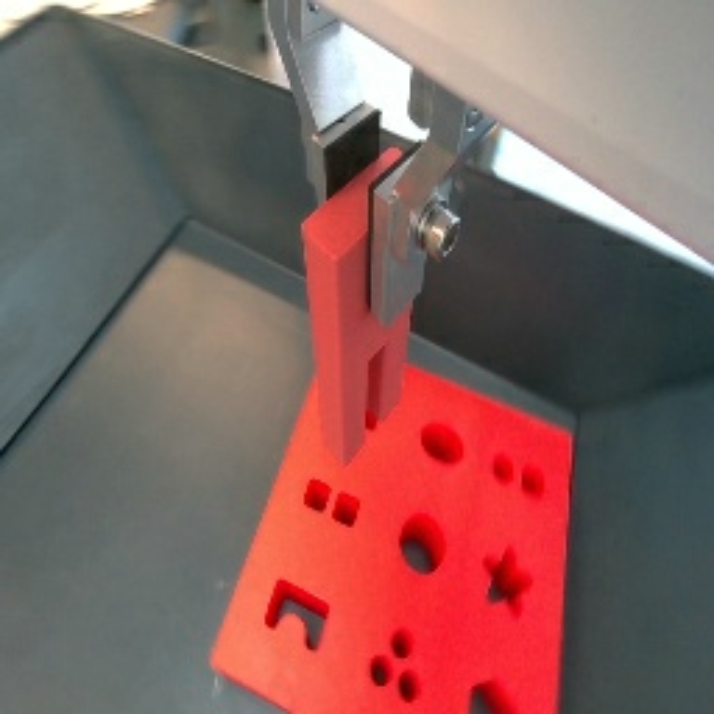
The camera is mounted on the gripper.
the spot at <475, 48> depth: 0.072 m.
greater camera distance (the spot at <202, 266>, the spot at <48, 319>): The spot at <202, 266>.
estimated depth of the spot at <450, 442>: 0.389 m.
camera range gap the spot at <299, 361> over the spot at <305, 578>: 0.141 m.
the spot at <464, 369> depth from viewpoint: 0.468 m.
